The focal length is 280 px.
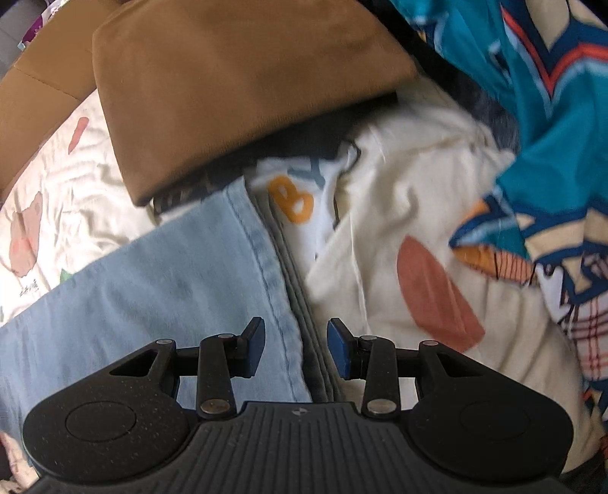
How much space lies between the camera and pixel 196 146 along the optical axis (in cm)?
19.2

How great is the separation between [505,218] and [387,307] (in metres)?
0.11

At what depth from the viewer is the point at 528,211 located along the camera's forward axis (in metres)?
0.16

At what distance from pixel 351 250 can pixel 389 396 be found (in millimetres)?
141

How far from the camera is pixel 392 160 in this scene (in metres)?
0.20

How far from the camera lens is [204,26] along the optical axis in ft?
0.56

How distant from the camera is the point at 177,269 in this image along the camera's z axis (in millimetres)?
228

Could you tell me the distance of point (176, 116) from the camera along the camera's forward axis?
0.19m

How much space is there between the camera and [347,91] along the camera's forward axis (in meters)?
0.18

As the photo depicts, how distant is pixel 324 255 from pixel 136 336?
0.636 feet

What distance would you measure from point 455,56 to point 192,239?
0.29 metres

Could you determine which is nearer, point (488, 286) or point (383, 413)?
point (383, 413)

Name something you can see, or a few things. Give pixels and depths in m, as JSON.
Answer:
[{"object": "leg hem", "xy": [266, 262], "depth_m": 0.208}]

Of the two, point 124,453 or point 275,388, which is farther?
point 275,388

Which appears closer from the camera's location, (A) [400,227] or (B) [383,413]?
(B) [383,413]

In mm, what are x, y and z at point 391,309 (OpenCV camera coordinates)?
(60, 36, 195)

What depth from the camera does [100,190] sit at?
28.7 cm

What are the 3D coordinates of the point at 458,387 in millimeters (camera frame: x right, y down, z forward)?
(39, 33, 60)
